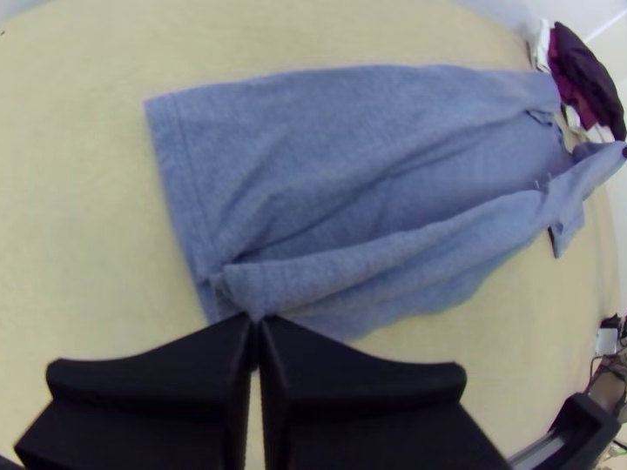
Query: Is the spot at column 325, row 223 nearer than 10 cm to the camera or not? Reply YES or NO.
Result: NO
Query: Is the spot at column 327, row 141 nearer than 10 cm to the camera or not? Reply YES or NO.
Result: NO
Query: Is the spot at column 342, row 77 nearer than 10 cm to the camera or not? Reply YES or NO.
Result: NO
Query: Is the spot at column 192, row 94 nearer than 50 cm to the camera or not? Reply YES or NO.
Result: YES
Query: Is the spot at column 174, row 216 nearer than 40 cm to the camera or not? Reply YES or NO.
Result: YES
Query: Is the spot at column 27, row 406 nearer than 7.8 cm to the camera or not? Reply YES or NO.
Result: NO
